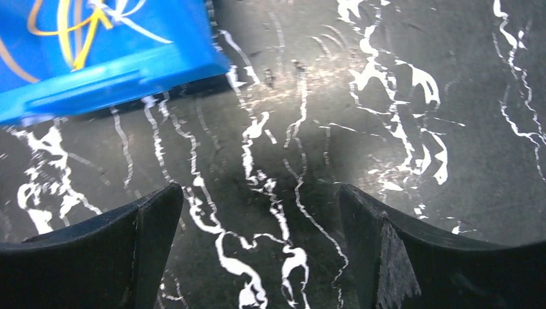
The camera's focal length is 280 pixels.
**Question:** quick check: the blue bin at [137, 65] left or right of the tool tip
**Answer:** Left.

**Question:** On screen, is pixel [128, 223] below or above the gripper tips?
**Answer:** Below.

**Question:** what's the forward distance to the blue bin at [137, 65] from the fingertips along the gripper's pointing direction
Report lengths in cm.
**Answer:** 5 cm.

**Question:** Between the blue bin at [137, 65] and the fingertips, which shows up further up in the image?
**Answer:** The blue bin at [137, 65].

